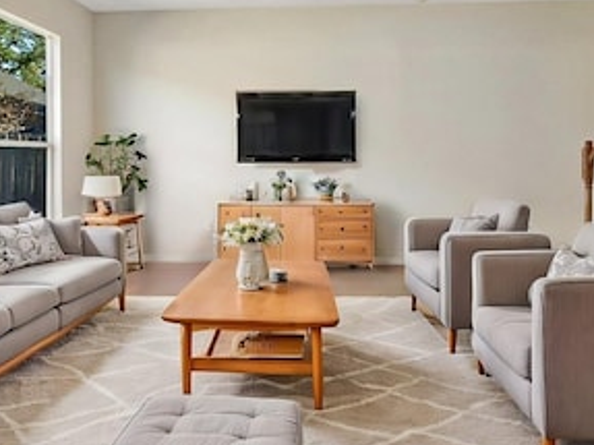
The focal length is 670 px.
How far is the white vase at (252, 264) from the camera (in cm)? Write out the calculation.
Edges: (252, 243), (252, 291)
Real span ≈ 28.5 cm
Span in pixels = 291 − 243 = 48 px
Depth = focal length × real span ÷ span in pixels = 670 × 28.5 ÷ 48 = 397.8 cm
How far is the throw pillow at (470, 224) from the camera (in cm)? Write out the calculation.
Edges: (450, 224), (497, 222)
Real span ≈ 34.5 cm
Span in pixels = √((497 − 450)² + (224 − 222)²) = 47 px
Depth = focal length × real span ÷ span in pixels = 670 × 34.5 ÷ 47 = 491.8 cm
